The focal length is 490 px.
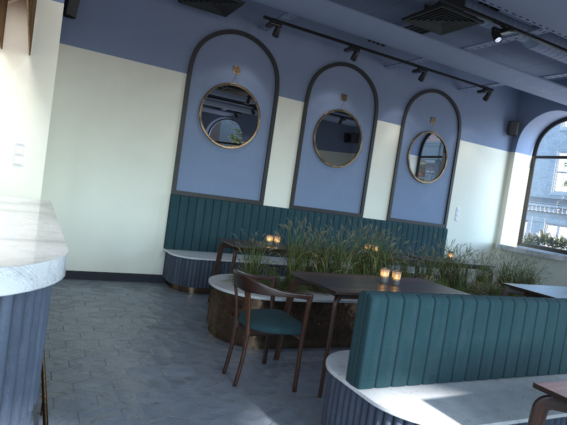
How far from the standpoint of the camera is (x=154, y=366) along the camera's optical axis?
3583 mm

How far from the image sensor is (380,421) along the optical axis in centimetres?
240

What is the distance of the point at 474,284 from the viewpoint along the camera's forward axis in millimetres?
5756

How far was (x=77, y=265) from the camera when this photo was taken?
5.85 metres

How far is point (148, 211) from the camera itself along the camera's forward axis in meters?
6.16

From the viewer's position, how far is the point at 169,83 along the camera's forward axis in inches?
240

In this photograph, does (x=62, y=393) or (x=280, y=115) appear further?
(x=280, y=115)

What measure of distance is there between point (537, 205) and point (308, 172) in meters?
4.65

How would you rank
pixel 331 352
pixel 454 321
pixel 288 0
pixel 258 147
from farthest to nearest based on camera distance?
pixel 258 147, pixel 288 0, pixel 331 352, pixel 454 321

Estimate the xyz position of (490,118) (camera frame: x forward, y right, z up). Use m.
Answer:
(8.68, 3.66, 1.66)

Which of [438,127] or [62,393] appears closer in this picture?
[62,393]

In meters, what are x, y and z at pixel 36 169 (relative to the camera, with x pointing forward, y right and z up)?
(4.12, -2.07, 0.36)

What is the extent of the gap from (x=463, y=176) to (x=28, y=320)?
26.2 ft

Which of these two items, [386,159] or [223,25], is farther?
[386,159]

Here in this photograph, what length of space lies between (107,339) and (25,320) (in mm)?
2469

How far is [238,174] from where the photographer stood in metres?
6.65

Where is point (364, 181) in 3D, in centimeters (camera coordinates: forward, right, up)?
(760, 125, 48)

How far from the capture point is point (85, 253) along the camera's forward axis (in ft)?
19.3

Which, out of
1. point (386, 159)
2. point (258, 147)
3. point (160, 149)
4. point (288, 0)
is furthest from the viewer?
point (386, 159)

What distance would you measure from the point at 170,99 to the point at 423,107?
4.13 meters

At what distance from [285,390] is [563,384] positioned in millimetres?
1897

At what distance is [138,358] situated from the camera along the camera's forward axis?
3.70 meters

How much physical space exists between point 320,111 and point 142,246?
10.3 feet
